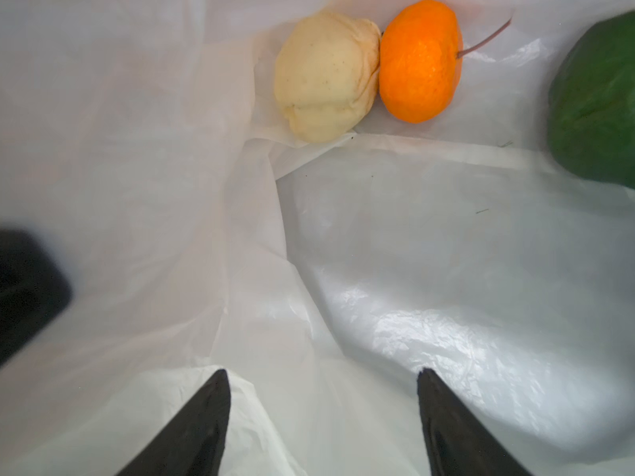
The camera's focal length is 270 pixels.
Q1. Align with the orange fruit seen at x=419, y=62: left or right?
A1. right

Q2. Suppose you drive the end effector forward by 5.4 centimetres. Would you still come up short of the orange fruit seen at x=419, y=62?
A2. yes

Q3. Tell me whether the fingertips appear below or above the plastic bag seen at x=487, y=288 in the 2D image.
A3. below

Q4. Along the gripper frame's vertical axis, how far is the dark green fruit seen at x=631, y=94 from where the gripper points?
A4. 8.5 centimetres up

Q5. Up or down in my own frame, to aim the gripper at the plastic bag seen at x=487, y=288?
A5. down

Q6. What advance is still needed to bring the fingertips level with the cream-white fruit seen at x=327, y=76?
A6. 11.9 centimetres

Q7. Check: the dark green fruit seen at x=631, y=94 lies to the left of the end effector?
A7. no

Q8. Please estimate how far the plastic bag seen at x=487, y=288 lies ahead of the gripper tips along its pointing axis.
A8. 8.2 centimetres

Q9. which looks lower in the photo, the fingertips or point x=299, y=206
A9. the fingertips

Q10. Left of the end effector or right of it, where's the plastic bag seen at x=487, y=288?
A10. right

